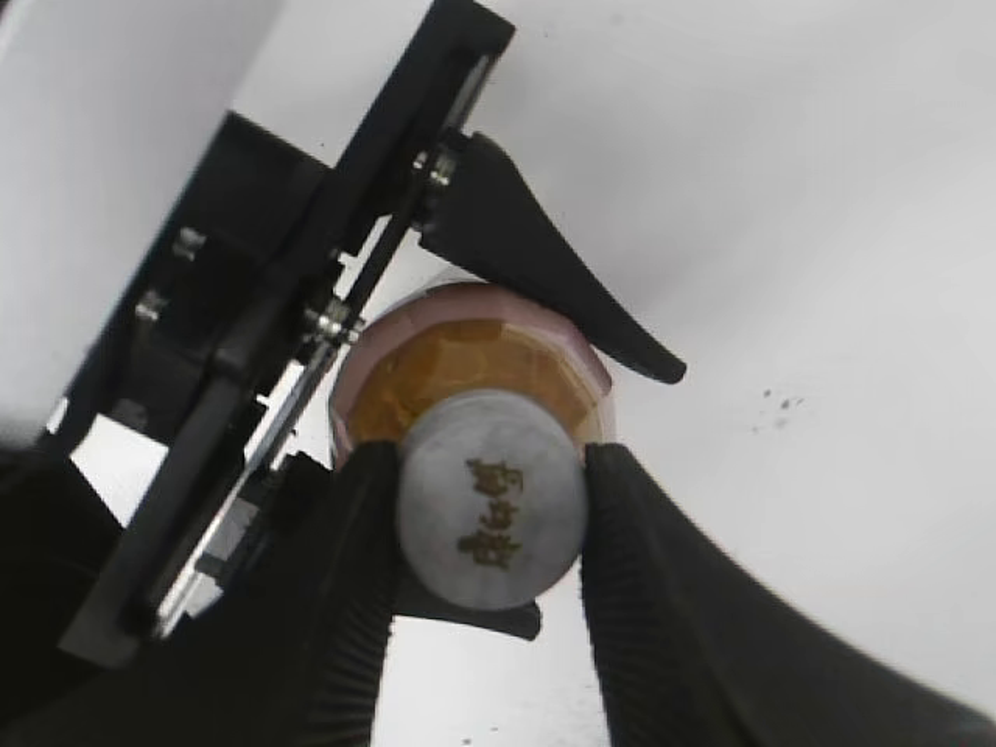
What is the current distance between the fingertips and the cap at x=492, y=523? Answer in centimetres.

My estimate: 1.7 centimetres.

